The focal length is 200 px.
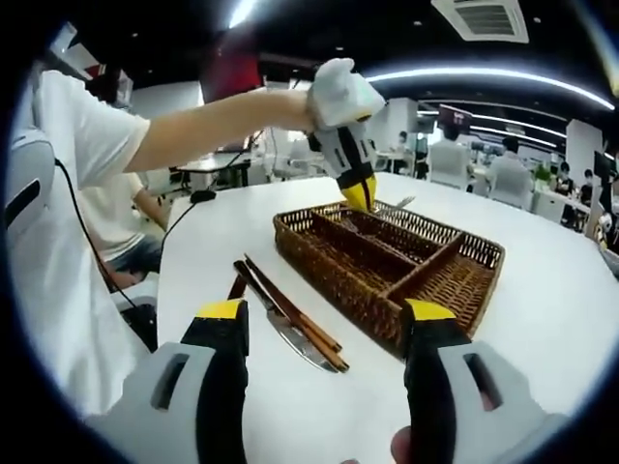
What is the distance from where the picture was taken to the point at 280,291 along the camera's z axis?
24.4 cm

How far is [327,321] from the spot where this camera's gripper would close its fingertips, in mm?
100

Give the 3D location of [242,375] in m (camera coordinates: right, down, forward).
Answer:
(-0.035, 0.070, 0.065)

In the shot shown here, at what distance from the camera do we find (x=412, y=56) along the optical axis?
2399 mm

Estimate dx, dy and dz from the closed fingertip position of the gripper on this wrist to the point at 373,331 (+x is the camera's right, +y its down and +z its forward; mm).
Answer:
(43, 61, 55)

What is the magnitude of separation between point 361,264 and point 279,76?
4.45 metres

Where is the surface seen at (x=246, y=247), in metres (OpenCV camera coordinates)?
(-0.136, 0.055, 0.355)

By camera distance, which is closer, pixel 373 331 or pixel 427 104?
pixel 373 331

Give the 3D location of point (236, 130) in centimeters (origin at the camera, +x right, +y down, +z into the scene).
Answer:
(-11.3, -11.7, 24.1)

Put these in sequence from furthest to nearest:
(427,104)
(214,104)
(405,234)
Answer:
(427,104), (405,234), (214,104)

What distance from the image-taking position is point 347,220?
429 mm

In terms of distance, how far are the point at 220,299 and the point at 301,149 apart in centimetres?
322.2

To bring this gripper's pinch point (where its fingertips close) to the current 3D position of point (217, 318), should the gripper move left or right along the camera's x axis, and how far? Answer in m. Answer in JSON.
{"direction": "left", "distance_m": 0.062}

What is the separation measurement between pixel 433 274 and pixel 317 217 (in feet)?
0.74

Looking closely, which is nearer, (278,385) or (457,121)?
(278,385)

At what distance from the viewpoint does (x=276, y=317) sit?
0.21 m

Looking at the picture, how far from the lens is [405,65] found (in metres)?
2.76

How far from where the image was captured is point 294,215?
384mm

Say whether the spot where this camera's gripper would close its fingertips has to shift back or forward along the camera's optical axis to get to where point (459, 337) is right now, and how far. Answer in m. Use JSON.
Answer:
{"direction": "back", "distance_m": 0.069}

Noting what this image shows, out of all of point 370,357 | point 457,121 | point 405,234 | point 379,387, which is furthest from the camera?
point 457,121

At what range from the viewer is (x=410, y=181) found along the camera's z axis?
1025 millimetres

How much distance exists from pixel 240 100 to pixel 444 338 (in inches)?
11.90

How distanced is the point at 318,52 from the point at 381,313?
3.95m

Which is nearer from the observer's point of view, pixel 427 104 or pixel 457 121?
pixel 457 121

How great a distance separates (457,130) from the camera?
2.41m

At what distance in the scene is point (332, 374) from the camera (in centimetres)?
14.3
